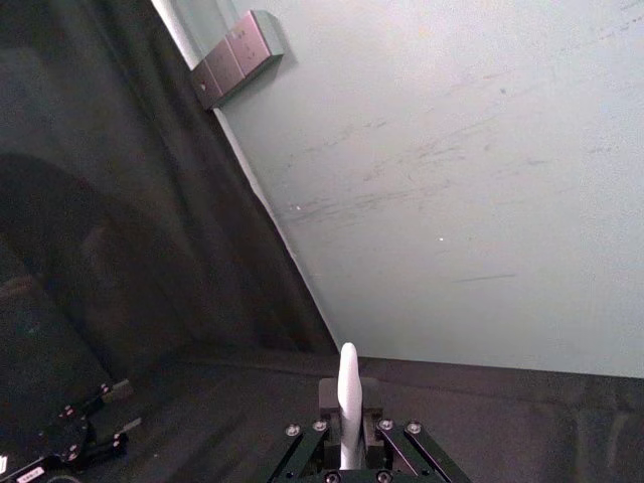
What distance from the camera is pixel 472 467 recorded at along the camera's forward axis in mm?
328

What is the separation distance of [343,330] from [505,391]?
2.271 ft

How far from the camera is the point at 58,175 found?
0.82m

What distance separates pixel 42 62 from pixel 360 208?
2.348 feet

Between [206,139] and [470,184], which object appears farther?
[206,139]

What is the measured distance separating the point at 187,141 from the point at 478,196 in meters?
0.66

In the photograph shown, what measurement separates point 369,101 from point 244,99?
32.5 centimetres

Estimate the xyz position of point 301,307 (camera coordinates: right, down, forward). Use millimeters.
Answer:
(-51, 166, 1016)

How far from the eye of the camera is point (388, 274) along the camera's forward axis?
2.857 ft

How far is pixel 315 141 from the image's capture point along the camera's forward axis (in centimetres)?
82.7

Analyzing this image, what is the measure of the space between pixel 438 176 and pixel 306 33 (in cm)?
35.7

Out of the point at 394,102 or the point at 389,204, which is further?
the point at 389,204

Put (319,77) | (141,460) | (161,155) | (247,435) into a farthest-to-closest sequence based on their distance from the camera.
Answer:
(161,155), (319,77), (141,460), (247,435)

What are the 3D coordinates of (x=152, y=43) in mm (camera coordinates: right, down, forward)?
(-383, -451, 891)

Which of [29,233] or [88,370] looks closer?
[29,233]

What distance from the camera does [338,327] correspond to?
3.479 ft

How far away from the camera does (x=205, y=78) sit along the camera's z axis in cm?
88.3

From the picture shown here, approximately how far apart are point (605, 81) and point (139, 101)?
87.4cm

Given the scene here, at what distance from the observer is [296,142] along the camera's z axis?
0.86 m

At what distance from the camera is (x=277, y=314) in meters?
1.03

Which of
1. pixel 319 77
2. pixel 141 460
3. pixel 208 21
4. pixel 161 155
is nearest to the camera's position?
pixel 141 460

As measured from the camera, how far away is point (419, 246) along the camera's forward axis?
2.590ft

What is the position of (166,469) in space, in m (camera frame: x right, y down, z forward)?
(-0.200, 0.294, 0.508)
